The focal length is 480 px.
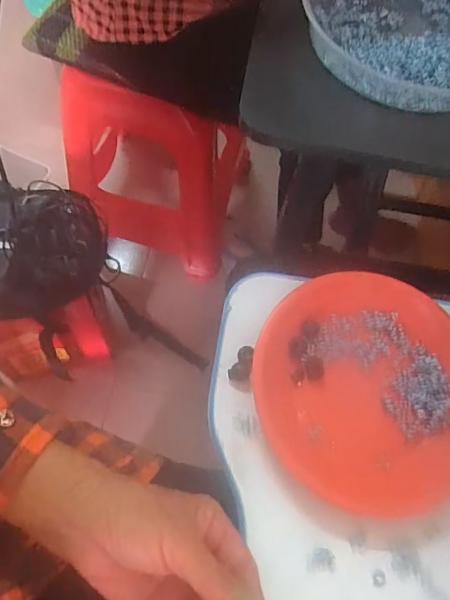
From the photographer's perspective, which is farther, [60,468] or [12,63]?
[12,63]

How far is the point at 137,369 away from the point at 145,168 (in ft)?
1.826

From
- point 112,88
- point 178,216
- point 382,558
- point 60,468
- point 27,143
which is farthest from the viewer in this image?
point 27,143

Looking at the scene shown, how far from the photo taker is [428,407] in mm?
408

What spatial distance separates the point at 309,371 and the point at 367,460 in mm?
83

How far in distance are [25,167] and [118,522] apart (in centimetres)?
96.4

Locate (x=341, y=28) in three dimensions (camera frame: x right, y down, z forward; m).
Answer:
(0.119, -0.278, 0.466)

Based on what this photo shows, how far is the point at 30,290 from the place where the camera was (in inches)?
29.17

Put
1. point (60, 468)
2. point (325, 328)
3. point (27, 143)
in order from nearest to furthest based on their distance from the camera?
point (60, 468)
point (325, 328)
point (27, 143)

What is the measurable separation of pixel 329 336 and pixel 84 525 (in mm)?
238

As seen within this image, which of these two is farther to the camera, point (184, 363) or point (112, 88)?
point (184, 363)

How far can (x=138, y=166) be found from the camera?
4.280ft

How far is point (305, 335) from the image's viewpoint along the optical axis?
0.429 metres

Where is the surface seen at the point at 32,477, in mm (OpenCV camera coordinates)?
(-123, 113, 331)

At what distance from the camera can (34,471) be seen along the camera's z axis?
1.086 feet

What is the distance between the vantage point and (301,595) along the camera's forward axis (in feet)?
1.164

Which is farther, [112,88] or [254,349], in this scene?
[112,88]

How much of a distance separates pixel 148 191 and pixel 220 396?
98.6 centimetres

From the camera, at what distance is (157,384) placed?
1067 mm

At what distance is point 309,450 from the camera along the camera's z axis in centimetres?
40.2

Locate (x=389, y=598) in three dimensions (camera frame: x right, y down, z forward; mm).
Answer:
(119, 214, 361)

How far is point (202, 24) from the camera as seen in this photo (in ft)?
2.047

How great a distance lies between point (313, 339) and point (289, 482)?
0.117 metres
